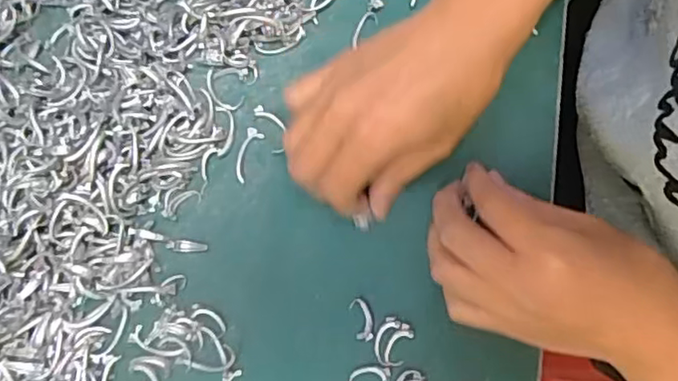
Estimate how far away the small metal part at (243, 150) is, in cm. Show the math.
Opposite edges: (257, 128), (237, 181)
Real size ≈ 3.1 cm
Size in pixels = sqrt((257 - 237)^2 + (181 - 128)^2) = 57 px
Focal length ≈ 600 px
Depth = focal length * real size / size in pixels = 600 * 3.1 / 57 = 32.6 cm
